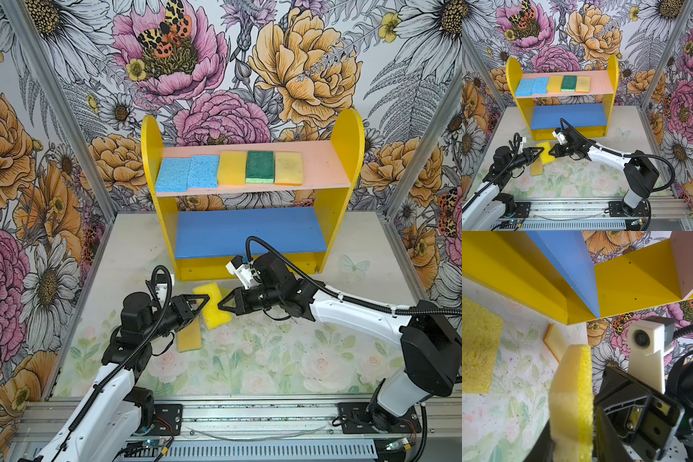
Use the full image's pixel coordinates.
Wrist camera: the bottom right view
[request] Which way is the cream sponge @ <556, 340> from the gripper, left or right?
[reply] left
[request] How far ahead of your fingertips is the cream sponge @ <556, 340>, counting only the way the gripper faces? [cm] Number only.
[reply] 30.1
